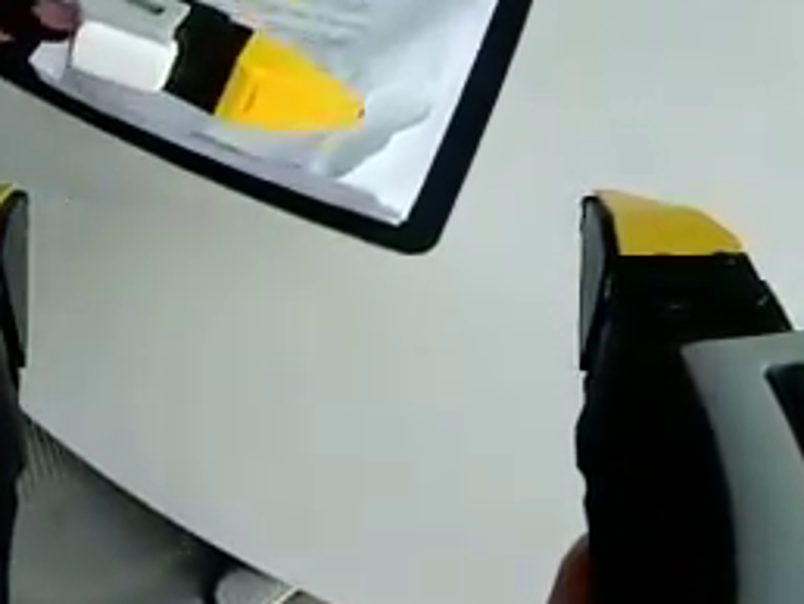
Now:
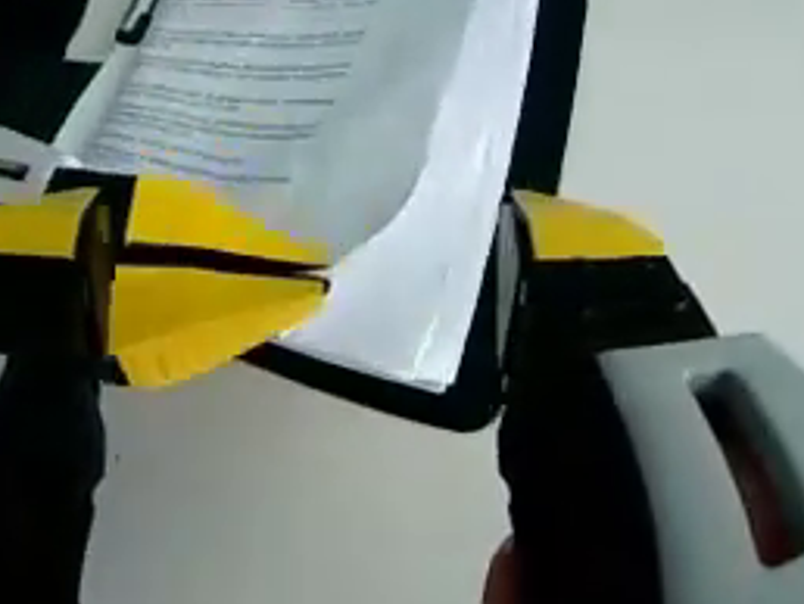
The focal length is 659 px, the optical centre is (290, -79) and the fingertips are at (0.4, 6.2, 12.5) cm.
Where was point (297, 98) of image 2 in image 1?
[328, 17]
